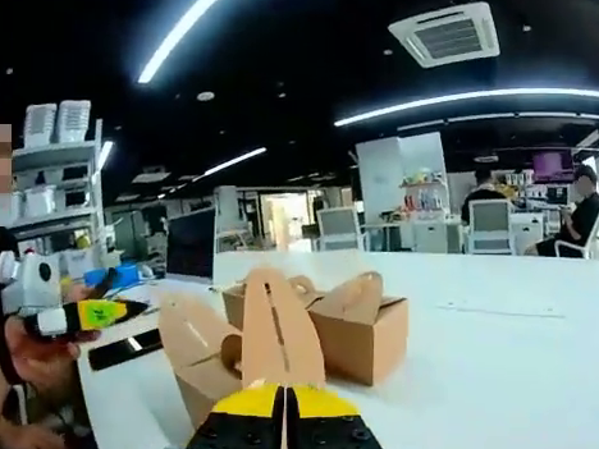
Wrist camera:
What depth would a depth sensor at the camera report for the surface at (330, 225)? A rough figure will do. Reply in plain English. In this image, the depth of the surface at (330, 225) is roughly 10 ft.
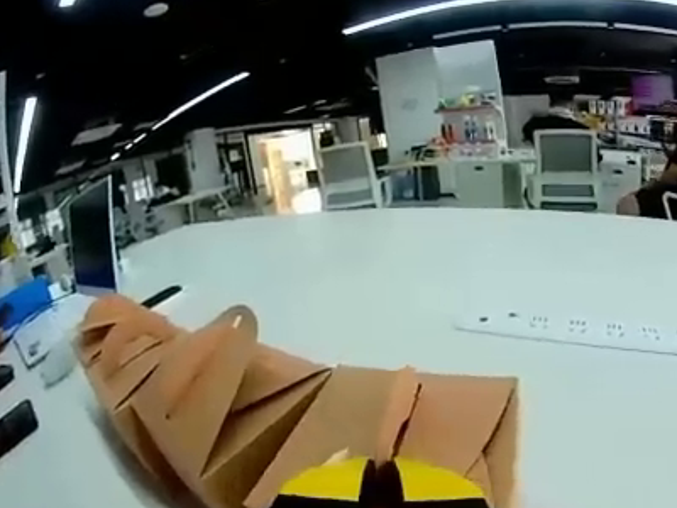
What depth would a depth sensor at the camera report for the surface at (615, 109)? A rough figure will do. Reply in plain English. In this image, the depth of the surface at (615, 109) is roughly 13 ft.
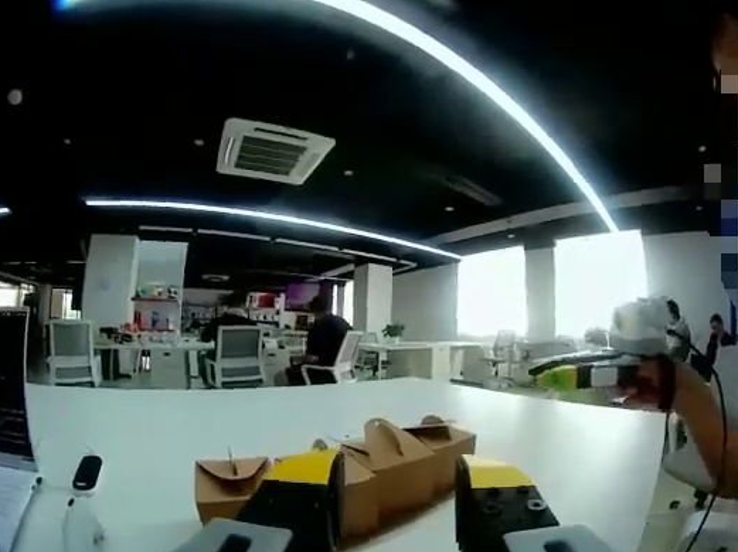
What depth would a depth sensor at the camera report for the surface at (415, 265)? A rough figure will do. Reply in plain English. In this image, the depth of the surface at (415, 265) is roughly 19 ft.
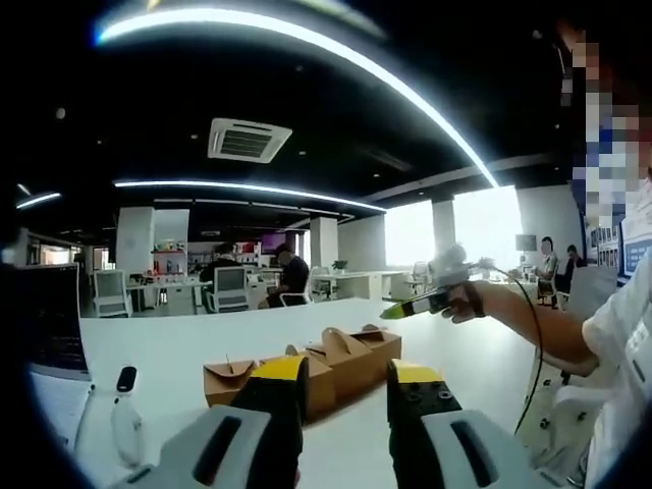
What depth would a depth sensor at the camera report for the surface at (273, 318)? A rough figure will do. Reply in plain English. In this image, the depth of the surface at (273, 318) is roughly 3 ft.
